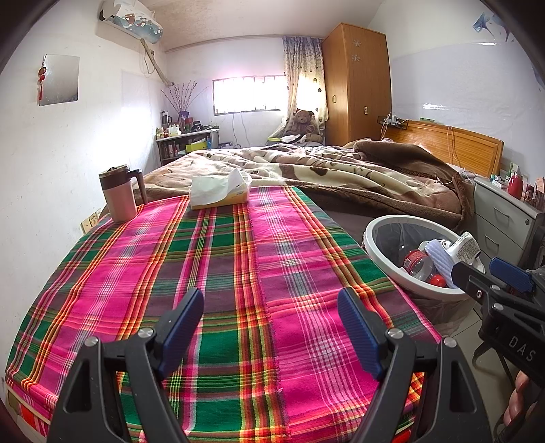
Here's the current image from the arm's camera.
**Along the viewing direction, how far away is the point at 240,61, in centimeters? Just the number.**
205.6

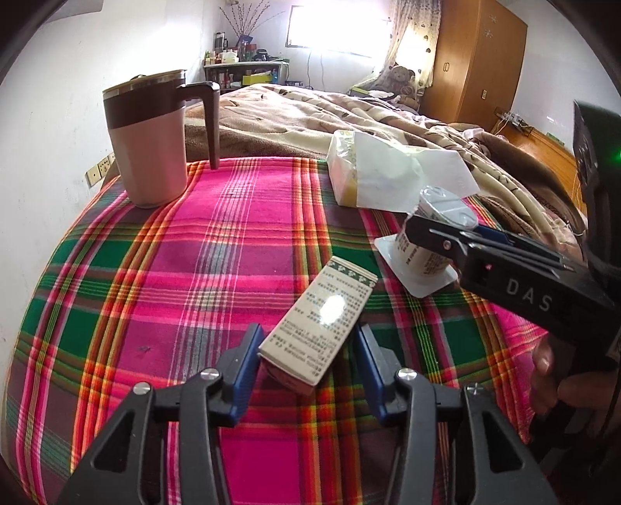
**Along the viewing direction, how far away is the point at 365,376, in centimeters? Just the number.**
9.2

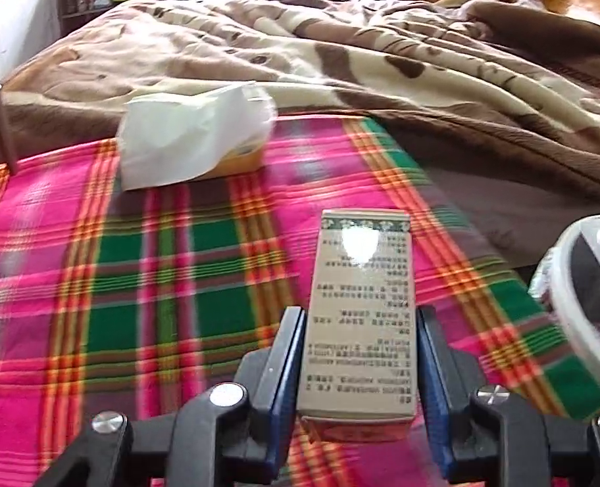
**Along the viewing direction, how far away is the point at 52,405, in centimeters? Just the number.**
19.2

